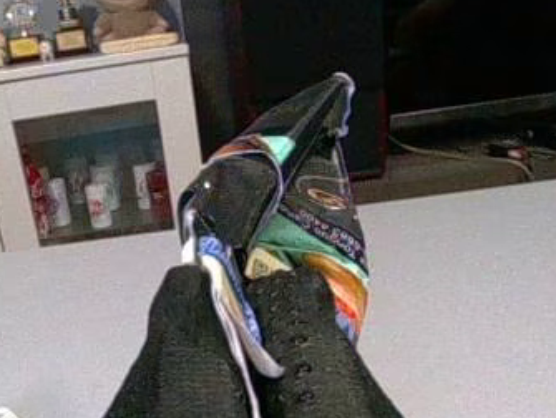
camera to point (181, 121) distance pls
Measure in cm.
109.1cm
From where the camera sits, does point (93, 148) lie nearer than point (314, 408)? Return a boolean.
false
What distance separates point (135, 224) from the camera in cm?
116.9cm
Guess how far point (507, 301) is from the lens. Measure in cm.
48.1cm
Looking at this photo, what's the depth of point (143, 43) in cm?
109.6cm
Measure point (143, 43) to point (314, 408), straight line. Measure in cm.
109.2cm
